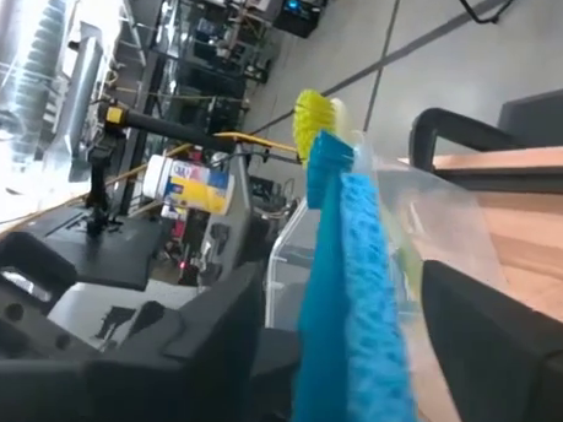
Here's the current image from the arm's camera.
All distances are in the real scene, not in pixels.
how far is it point [101, 174] to point [264, 47]
203.6 inches

Does point [207, 280] fall at a range of less than 91 inches from the camera?
Yes

Is point [342, 50] nearer to the point the photo was taken from than point [133, 114]?
No

Measure how much further back point [101, 174] is relative to point [498, 388].
40.0 inches

Please give distance of point [133, 114] from point [498, 388].
49.1 inches

What distance separates point [264, 47] from the camera?
225.5 inches

